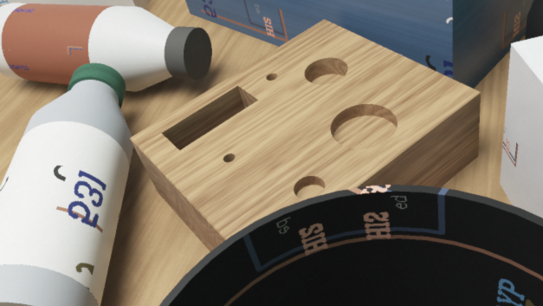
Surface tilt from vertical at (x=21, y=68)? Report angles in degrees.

4°

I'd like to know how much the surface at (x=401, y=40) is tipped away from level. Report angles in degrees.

90°

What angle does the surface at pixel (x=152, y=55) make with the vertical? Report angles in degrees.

26°

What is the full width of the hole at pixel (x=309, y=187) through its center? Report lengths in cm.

1.2 cm

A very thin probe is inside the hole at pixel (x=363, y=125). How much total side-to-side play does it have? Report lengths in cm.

2.7 cm

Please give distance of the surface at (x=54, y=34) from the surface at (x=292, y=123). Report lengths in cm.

17.6 cm

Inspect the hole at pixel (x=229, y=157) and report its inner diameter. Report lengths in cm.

0.5 cm

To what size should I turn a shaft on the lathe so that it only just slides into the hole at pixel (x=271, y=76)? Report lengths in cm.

0.6 cm

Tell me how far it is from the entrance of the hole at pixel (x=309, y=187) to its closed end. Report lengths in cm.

0.5 cm

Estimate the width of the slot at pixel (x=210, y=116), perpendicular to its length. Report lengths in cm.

1.7 cm

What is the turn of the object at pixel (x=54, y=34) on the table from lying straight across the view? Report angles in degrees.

23°

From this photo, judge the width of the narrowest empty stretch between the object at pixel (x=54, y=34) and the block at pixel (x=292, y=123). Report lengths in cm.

4.4 cm

